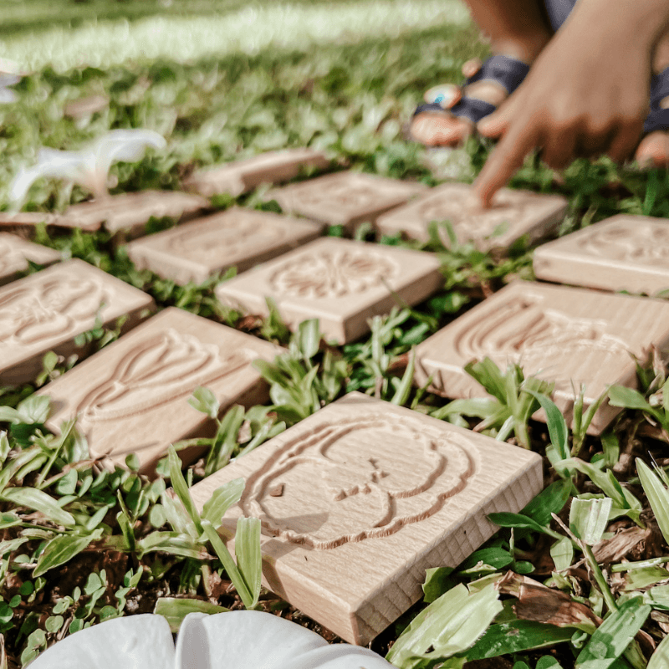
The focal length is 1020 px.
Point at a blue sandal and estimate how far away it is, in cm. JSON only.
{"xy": [493, 74], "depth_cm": 71.3}
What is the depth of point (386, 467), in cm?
41.9
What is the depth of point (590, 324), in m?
0.476
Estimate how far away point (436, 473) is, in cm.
41.2
